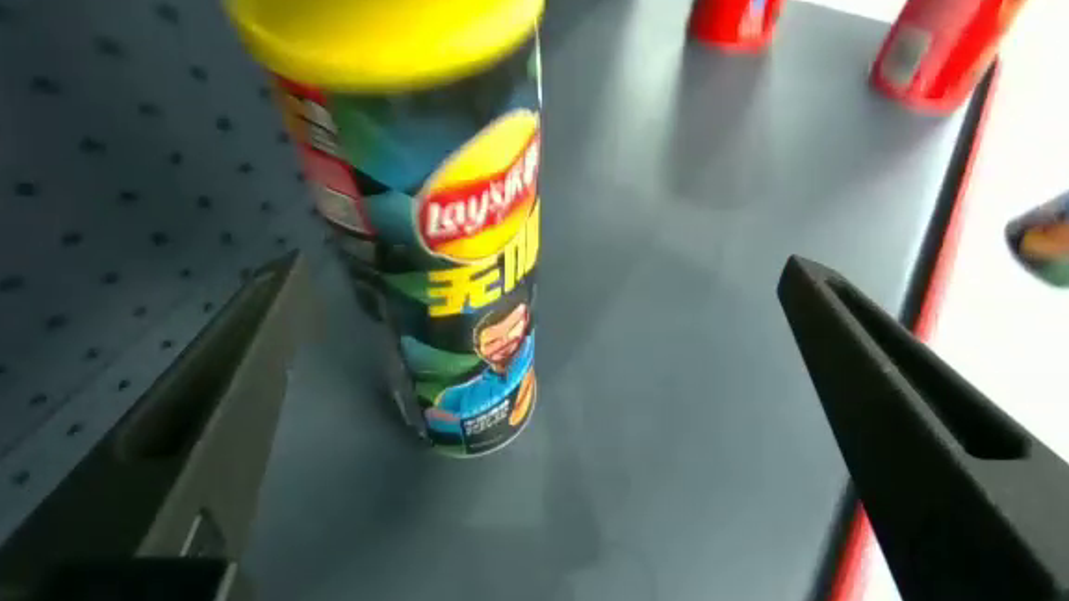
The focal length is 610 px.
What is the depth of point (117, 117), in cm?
22.2
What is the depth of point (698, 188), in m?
0.384
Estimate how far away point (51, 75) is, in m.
0.199
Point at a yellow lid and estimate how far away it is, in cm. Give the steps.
Pixel: (359, 23)
Opposite edges: (236, 25), (533, 25)
Span in the image = 533 - 236 = 297 px
Actual span ≈ 6.3 cm
Distance from the camera = focal length * actual span / span in the image = 610 * 6.3 / 297 = 12.9 cm
